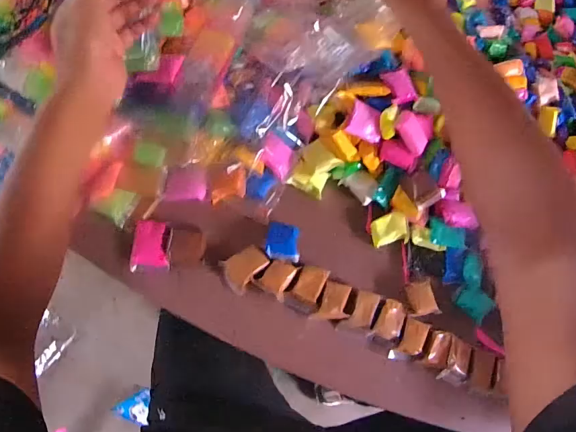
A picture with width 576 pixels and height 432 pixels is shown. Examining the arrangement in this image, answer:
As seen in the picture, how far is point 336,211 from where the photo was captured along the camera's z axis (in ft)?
2.071

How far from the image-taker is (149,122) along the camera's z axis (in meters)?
0.549

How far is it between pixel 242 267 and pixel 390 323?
0.735 feet

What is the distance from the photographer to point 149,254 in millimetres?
555

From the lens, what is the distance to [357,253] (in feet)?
2.017

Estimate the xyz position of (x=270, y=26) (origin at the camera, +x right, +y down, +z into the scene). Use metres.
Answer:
(-0.025, -0.321, 0.651)

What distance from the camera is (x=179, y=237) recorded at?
573mm

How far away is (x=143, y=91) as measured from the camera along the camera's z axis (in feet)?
1.749

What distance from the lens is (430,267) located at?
0.610 meters

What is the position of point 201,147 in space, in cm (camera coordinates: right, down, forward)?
(-12.2, -9.5, 56.9)

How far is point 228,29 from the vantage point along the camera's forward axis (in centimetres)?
58.7

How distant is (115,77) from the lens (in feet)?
1.079

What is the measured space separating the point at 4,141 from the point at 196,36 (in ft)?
1.087

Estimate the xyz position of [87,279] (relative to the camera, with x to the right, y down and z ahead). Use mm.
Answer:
(-585, 209, 1121)
